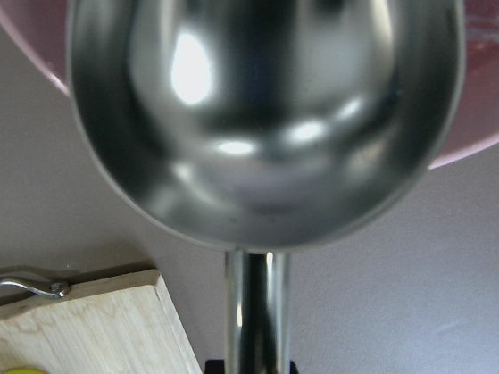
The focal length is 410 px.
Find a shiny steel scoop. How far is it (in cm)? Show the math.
Location: (265, 90)
Endpoints: (98, 158), (429, 158)
Size in the image = 429 - 98 = 331 px
True size ~ 10.0 cm
Depth = focal length * true size / size in the image = 410 * 10.0 / 331 = 12.4 cm
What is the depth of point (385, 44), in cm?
12.5
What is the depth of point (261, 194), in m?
0.119
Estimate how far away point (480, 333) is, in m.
0.275
